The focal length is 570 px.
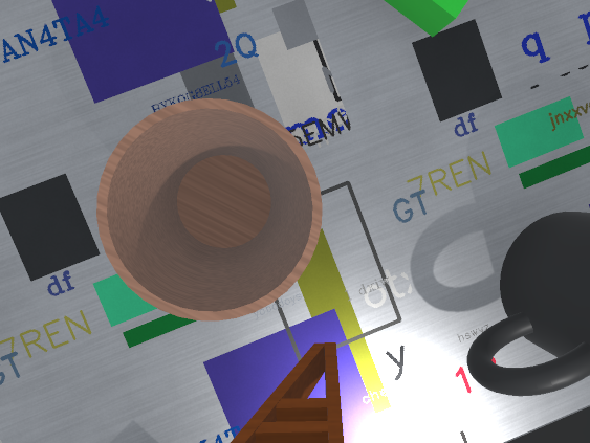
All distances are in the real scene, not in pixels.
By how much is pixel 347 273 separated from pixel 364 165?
0.164ft

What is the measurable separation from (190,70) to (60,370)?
5.68 inches

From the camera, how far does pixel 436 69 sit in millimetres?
260

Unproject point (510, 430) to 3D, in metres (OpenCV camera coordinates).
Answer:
(0.104, 0.101, 0.275)

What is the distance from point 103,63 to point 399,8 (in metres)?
0.132

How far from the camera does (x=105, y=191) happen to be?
17.0 cm

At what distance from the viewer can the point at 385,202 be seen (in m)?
0.262

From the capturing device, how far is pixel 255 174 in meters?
0.253

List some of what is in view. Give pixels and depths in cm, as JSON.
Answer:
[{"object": "mug", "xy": [571, 306], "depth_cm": 20.8}, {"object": "cup", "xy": [209, 209], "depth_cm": 25.3}]

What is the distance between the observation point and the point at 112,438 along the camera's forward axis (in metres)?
0.260

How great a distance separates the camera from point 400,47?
25.8 cm

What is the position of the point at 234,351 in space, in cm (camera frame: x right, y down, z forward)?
(-2.8, 5.9, 26.2)

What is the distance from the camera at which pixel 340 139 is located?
10.19 inches

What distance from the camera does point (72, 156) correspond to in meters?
0.251

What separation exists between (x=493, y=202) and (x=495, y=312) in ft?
0.172
